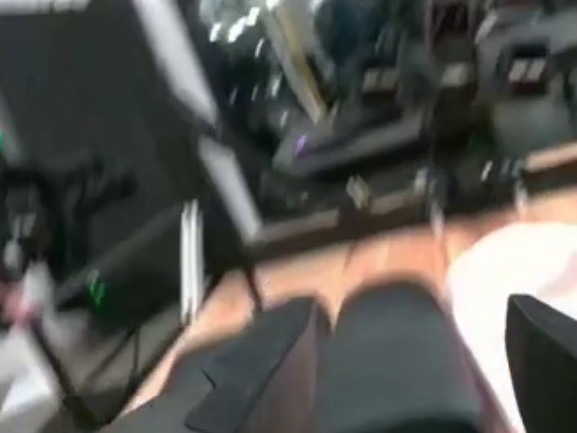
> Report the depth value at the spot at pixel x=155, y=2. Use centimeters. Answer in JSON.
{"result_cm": 378.0}
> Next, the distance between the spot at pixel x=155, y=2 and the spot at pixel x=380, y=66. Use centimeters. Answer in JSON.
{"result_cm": 357.1}
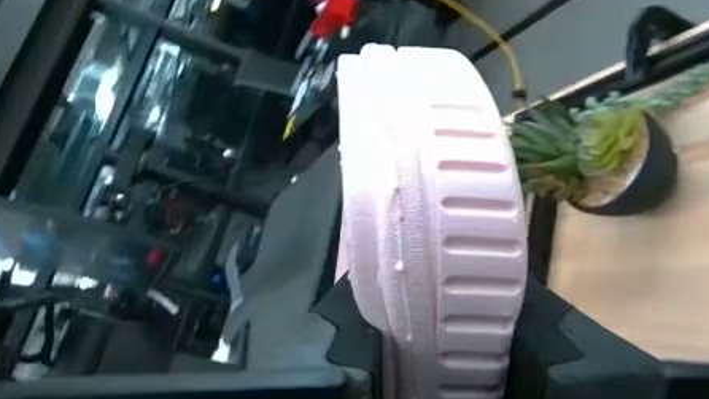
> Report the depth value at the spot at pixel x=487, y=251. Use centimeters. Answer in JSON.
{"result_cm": 6.6}
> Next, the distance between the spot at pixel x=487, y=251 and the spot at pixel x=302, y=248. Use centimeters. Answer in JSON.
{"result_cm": 87.7}
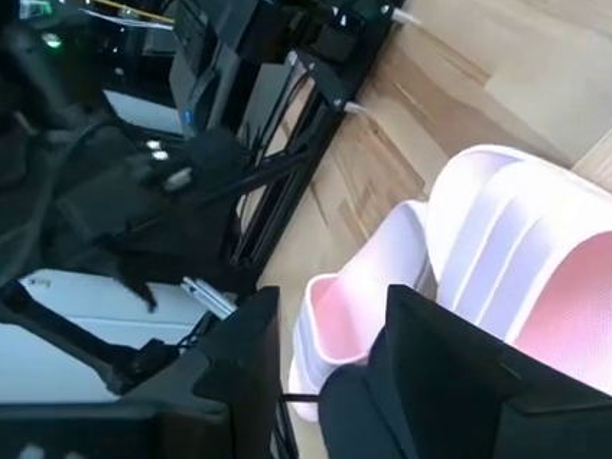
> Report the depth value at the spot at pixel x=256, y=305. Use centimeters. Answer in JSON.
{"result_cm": 9.1}
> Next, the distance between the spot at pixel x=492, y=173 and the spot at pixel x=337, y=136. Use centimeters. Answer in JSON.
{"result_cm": 33.6}
